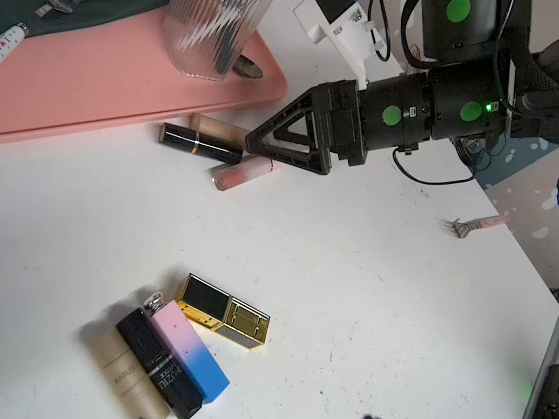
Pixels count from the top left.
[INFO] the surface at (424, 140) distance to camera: 32.8 cm
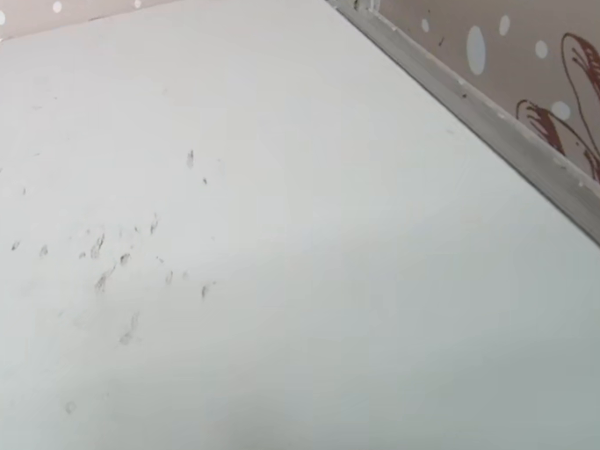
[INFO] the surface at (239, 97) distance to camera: 36.2 cm
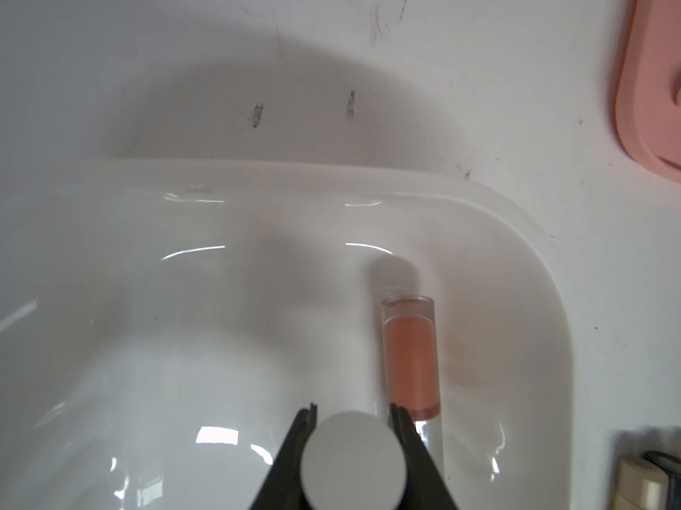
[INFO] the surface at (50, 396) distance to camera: 11.7 cm
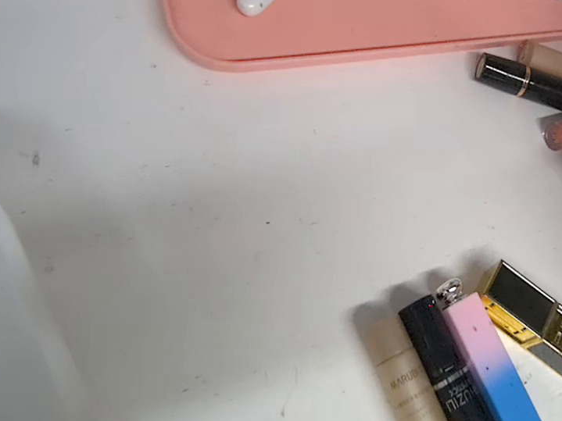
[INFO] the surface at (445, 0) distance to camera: 35.0 cm
